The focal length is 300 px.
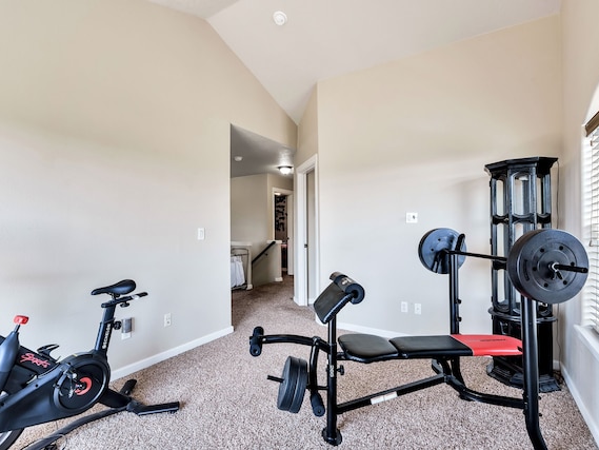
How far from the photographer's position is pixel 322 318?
1555 mm

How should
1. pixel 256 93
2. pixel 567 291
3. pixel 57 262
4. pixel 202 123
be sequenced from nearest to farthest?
1. pixel 567 291
2. pixel 57 262
3. pixel 202 123
4. pixel 256 93

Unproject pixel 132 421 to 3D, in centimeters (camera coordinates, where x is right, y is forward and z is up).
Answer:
(-100, 173, -116)

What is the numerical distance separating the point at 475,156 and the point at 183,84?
2764 mm

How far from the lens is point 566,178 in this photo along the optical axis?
2.31m

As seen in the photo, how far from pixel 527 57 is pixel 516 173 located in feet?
3.64

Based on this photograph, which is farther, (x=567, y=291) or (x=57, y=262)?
(x=57, y=262)

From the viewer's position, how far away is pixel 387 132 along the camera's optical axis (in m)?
3.16

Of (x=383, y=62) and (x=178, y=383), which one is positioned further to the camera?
(x=383, y=62)

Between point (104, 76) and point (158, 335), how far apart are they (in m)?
2.11

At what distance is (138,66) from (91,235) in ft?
4.68

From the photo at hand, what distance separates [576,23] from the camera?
2.10 metres

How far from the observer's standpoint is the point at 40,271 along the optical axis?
1.85 m

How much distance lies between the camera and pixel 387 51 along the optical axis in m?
3.03

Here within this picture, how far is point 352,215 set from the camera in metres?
3.34

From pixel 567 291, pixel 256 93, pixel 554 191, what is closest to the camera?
pixel 567 291

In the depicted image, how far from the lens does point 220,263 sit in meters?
3.16

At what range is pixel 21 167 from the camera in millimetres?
1775

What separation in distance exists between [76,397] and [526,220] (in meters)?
3.04

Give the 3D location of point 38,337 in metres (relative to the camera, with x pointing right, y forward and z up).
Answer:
(-1.68, 1.84, -0.72)

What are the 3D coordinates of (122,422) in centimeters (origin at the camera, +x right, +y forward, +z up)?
(-105, 172, -116)

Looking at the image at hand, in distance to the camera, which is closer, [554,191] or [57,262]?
[57,262]

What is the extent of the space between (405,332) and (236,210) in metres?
4.50
